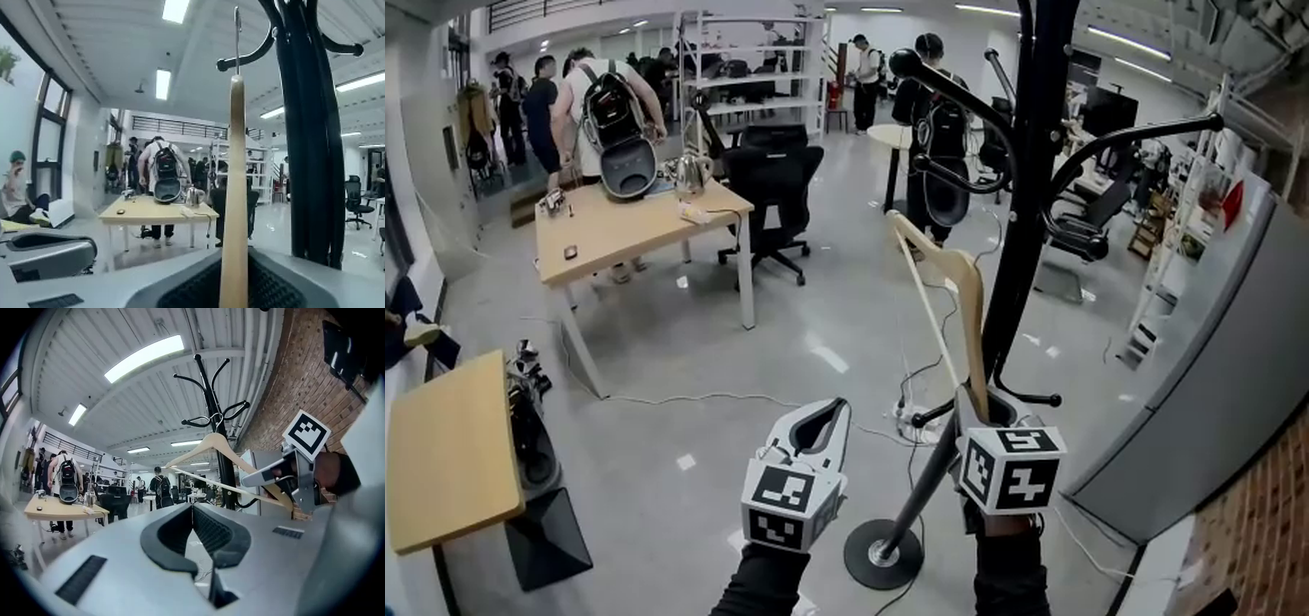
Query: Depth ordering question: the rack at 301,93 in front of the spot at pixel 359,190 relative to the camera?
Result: Yes.
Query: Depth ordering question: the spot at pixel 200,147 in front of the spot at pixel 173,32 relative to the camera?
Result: No.
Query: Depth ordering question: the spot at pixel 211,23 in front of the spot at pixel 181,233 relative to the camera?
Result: Yes.
